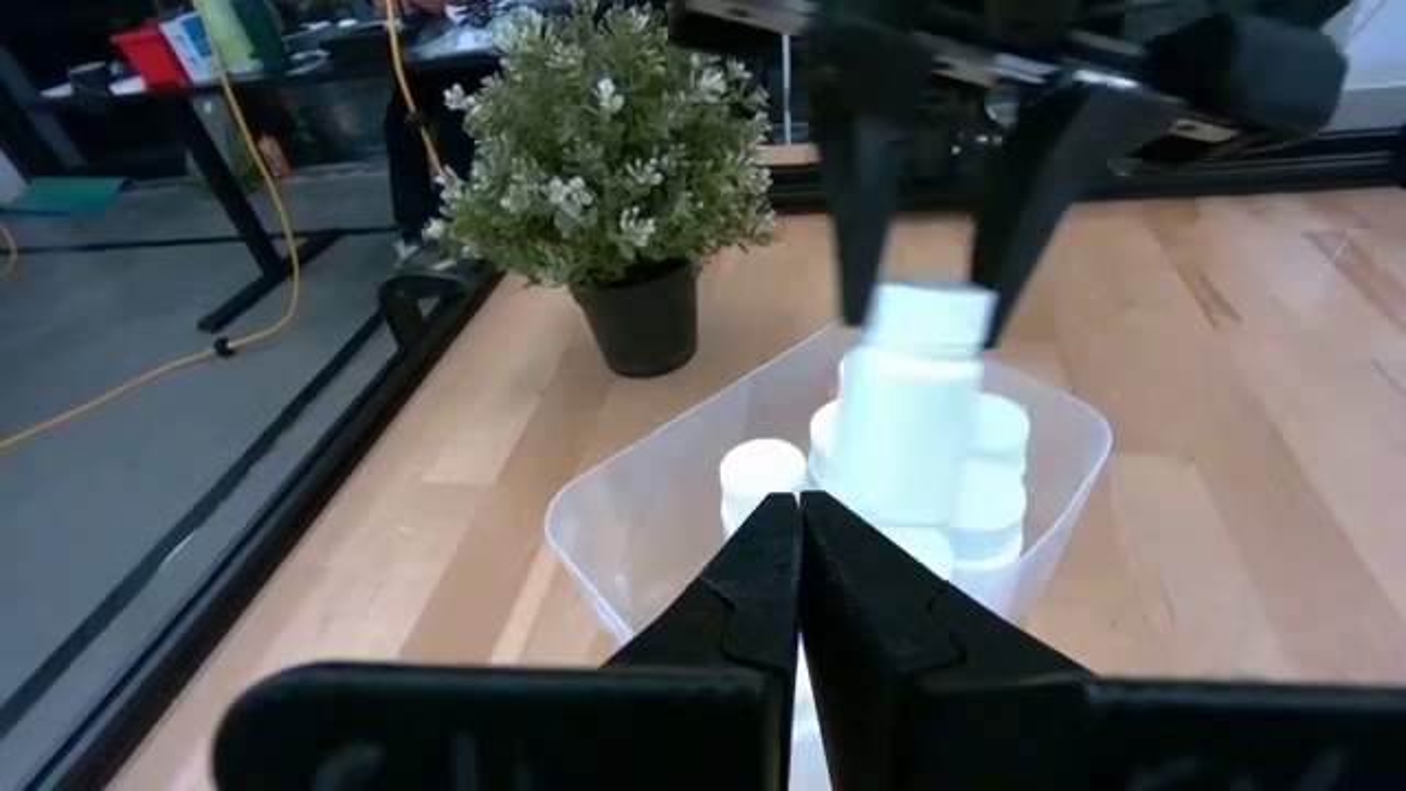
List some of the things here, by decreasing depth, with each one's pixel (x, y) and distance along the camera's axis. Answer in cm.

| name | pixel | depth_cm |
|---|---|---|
| red plastic bin | [146, 49] | 183.9 |
| potted green plant | [614, 161] | 35.5 |
| clear plastic bin | [638, 526] | 33.5 |

